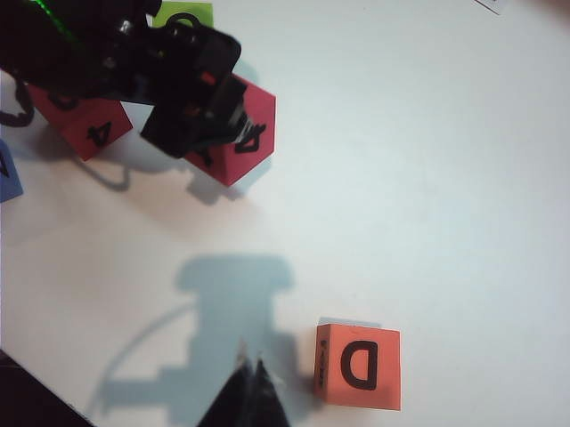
Is the orange block @ (357, 358) found to the left or right of the red block @ (90, 124) in this wrist-cam image?

right

Is the orange block @ (357, 358) too wide to fit in a gripper that opens to 10 cm?

no

Which direction, right or left, would a robot push the lime-green block @ (207, 17) to get it to the red block @ (90, 124)?

left

